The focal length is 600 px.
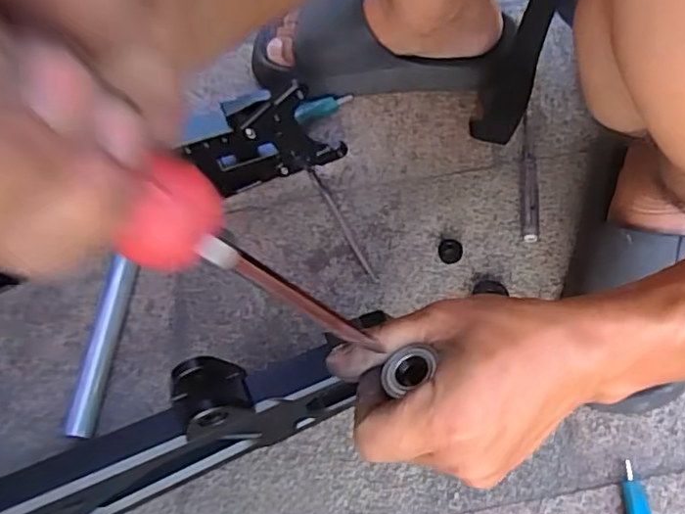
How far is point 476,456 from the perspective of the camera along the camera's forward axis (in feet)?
0.742

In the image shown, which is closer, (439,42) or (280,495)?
(280,495)

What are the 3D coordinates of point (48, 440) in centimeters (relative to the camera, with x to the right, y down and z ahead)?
(-22.3, 14.6, 50.7)

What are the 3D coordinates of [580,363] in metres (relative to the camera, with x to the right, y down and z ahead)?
(0.101, 0.045, 0.238)

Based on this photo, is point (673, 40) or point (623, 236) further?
point (623, 236)

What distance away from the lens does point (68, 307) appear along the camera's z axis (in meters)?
0.569

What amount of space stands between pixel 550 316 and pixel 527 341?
0.062 ft

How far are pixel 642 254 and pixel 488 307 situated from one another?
0.721 ft

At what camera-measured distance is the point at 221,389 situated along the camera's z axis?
40.6 centimetres

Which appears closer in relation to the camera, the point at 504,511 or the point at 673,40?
the point at 673,40

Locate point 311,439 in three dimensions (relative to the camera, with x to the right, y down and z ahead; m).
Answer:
(-0.022, 0.143, 0.469)

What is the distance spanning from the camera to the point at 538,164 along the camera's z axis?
54.4 cm

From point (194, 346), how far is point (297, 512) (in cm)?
16.5

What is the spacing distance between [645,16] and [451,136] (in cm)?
43.8

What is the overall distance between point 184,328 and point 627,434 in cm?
37.2

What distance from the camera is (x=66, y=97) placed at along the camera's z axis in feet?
0.409

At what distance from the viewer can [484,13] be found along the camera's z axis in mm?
561

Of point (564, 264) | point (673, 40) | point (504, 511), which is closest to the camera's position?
point (673, 40)

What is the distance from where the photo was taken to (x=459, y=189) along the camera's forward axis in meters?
0.552

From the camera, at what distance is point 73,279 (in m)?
0.580

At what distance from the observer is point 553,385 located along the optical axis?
0.236m

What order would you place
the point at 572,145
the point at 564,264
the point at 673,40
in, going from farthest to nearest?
the point at 572,145 → the point at 564,264 → the point at 673,40

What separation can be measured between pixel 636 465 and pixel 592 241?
181 millimetres
